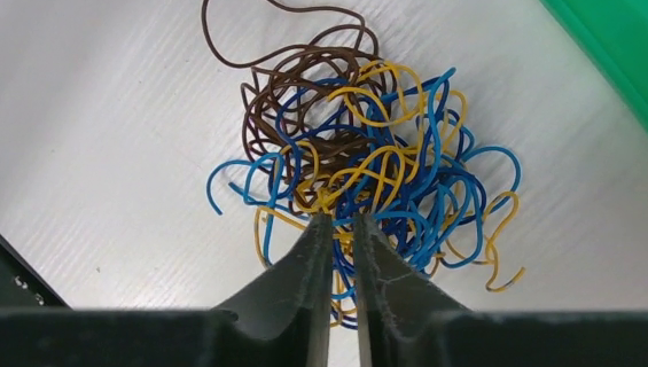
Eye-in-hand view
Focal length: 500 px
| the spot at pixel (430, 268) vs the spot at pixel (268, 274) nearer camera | The spot at pixel (268, 274). |
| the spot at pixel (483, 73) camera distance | 0.21 meters. |
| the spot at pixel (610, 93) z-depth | 0.20 meters. |
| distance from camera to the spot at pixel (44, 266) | 0.29 meters. |
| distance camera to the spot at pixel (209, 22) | 0.24 meters. |
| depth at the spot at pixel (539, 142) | 0.21 meters. |
